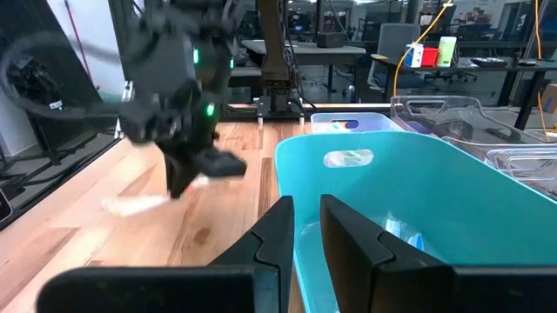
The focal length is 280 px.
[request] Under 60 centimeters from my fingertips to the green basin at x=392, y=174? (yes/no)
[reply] Yes
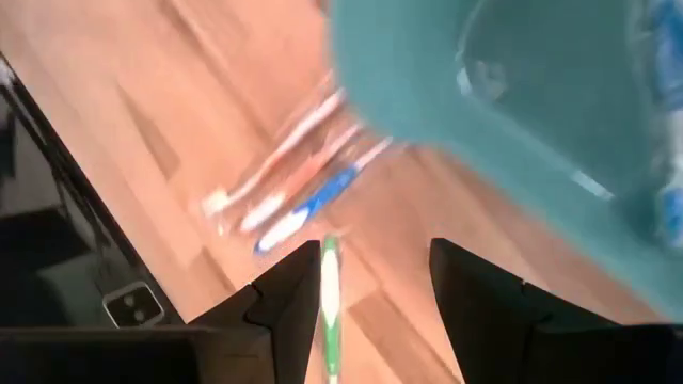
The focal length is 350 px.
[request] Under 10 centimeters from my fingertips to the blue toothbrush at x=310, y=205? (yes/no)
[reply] No
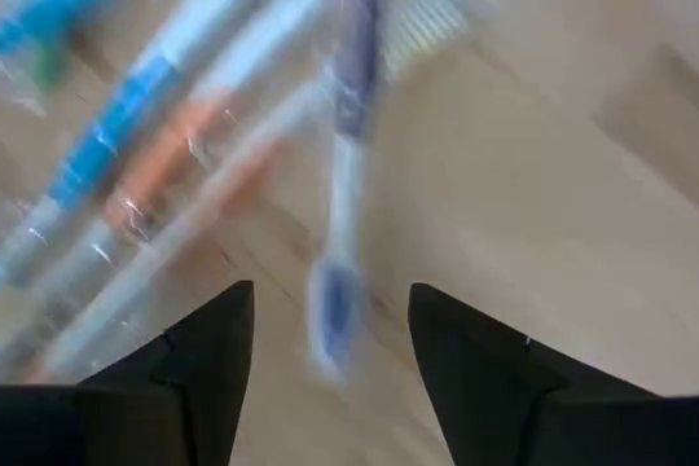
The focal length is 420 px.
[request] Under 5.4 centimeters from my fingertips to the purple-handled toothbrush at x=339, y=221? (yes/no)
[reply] Yes
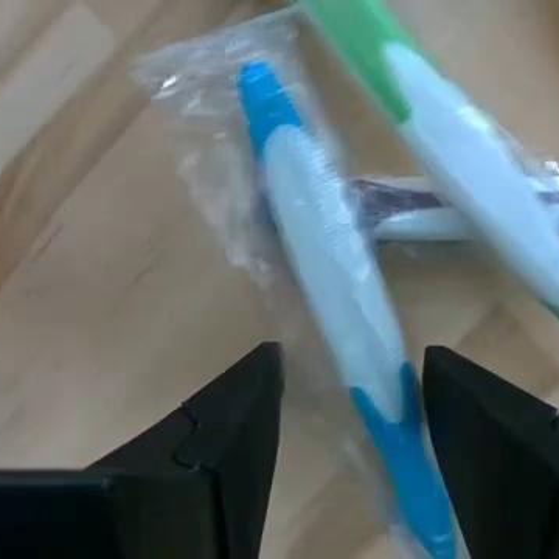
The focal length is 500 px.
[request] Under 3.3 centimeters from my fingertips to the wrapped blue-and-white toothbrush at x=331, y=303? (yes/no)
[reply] Yes
